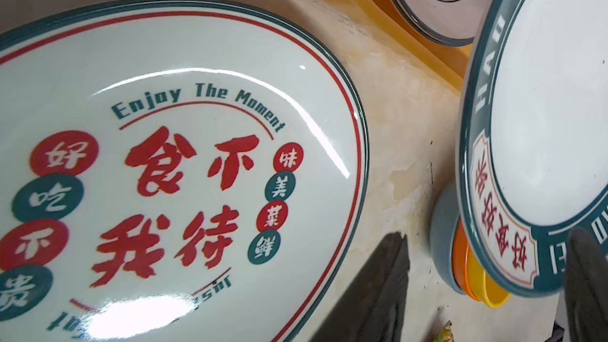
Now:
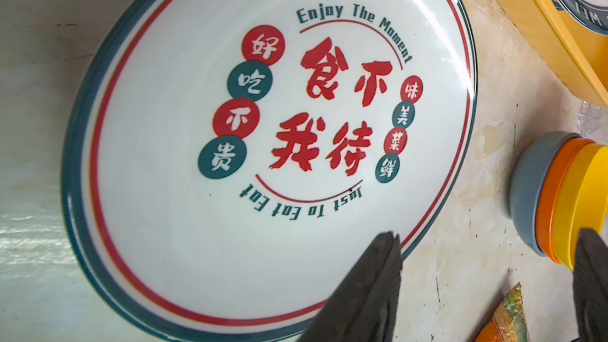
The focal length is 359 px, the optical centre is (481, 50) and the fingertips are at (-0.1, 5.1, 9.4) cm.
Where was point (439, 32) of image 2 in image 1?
[317, 94]
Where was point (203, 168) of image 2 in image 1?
out of view
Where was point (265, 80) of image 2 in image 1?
[71, 192]
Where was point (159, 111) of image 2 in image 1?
out of view
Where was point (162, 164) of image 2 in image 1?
out of view
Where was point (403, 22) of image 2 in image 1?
[268, 90]
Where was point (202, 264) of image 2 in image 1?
out of view
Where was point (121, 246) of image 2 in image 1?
out of view
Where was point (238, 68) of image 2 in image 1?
[28, 188]
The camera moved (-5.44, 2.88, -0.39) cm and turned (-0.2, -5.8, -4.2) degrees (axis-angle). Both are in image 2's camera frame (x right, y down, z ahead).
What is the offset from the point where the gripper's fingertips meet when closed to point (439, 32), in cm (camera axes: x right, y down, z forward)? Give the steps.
Match in image 1: (317, 94)
Lens distortion: small
With the camera's turn undone = (317, 94) rotated by (0.2, 5.8, 4.2) degrees = (357, 81)
Shift in x = 357 - 439 = -82 px
Pixels from centre = 357 - 481 = -124 px
Depth = (focal length × move right - pixels from centre × move ahead) / shift = (359 × (-5.44) - (-124) × (-0.39)) / (-82) = (-1952.96 - 48.36) / (-82) = -2001.32 / (-82) = 24.4 cm
Right of the camera = (x - centre x) × depth / focal length = (439 - 481) × 24.4 / 359 = -2.9 cm
Down from the camera = (y - centre y) × depth / focal length = (32 - 50) × 24.4 / 359 = -1.2 cm
From the fingertips = (right, down, depth) - fingertips = (-2.9, -1.2, 24.4) - (-0.1, 5.1, 9.4) = (-2.8, -6.3, 15.0) cm
If I closed now, would that point be between the fingertips? no
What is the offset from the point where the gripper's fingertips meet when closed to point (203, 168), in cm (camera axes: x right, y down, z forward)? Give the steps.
Match in image 1: out of view, so can't triangulate
Estimated depth ≈ 15.0 cm
Right of the camera ≈ -11.7 cm
Down from the camera ≈ 4.6 cm
From the fingertips = (right, down, depth) - fingertips = (-11.7, 4.6, 15.0) - (-0.1, 5.1, 9.4) = (-11.6, -0.5, 5.6) cm
If I closed now, would that point be between the fingertips? no
